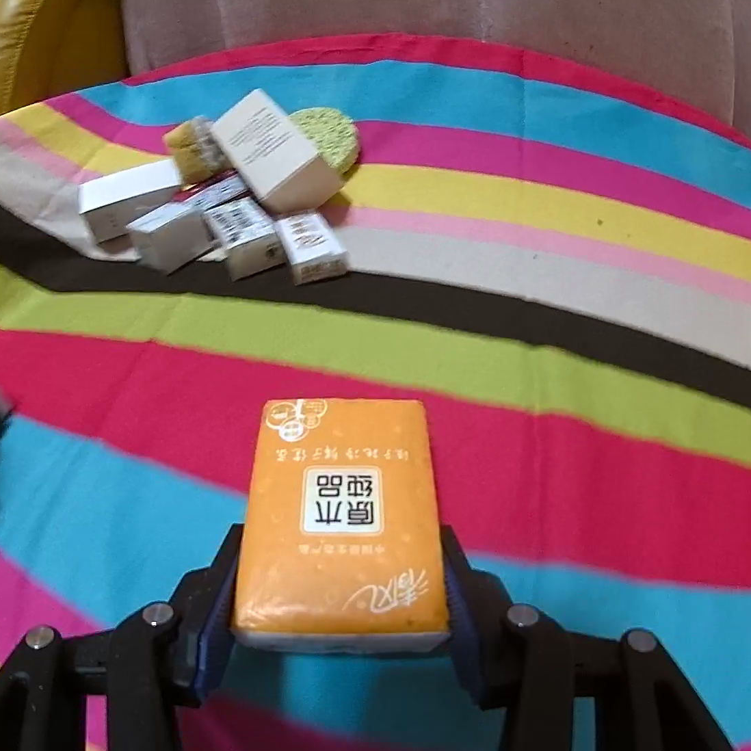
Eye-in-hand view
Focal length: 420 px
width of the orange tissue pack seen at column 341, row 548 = 5 cm
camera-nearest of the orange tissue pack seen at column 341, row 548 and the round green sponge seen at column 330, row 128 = the orange tissue pack
